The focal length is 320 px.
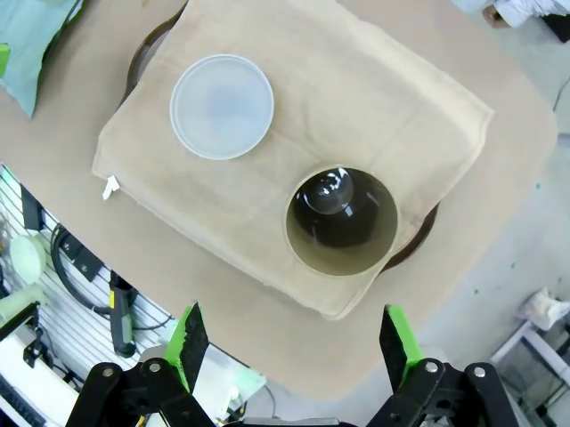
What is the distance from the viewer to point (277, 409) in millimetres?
1598

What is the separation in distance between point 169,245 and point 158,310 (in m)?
0.275

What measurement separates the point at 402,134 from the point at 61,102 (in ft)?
1.574

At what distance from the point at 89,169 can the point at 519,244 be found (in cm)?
166.7

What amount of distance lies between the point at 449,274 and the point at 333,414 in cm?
155.7

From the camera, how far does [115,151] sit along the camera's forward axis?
36.4 centimetres

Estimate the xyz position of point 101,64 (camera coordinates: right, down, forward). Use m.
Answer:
(-0.261, -0.218, 0.359)

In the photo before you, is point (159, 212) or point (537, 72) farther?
point (537, 72)

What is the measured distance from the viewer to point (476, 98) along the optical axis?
1.130 feet

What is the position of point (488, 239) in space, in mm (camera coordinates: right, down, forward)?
(277, 26, 391)

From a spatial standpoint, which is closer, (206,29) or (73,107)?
(206,29)

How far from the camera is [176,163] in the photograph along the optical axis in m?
0.379

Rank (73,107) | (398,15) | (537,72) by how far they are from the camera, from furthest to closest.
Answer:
(537,72)
(73,107)
(398,15)

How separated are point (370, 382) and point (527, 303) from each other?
3.072 feet

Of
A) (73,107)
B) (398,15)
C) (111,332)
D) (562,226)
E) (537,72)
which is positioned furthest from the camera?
(562,226)

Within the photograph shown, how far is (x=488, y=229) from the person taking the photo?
0.387 meters

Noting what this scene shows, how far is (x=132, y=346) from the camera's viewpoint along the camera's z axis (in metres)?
0.610

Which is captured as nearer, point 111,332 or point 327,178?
point 327,178

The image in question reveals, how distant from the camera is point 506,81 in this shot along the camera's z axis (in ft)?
1.095

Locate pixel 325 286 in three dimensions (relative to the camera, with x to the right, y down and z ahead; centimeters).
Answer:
(4.6, 8.3, 40.2)

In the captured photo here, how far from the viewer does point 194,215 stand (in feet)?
1.277

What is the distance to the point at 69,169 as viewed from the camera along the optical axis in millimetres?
401

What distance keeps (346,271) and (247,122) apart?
0.676 feet
